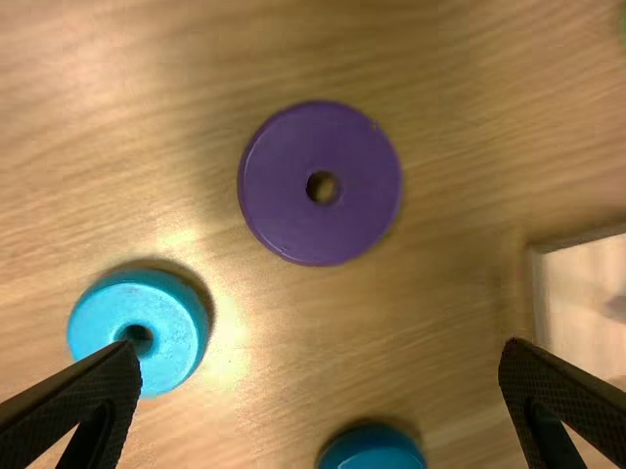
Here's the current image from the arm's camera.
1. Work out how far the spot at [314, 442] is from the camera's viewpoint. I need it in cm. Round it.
22 centimetres.
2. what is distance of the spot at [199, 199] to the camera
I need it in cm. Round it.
18 centimetres.
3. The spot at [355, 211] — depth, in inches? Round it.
7 inches.
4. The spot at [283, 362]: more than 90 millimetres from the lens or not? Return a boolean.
True
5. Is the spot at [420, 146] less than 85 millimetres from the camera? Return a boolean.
False
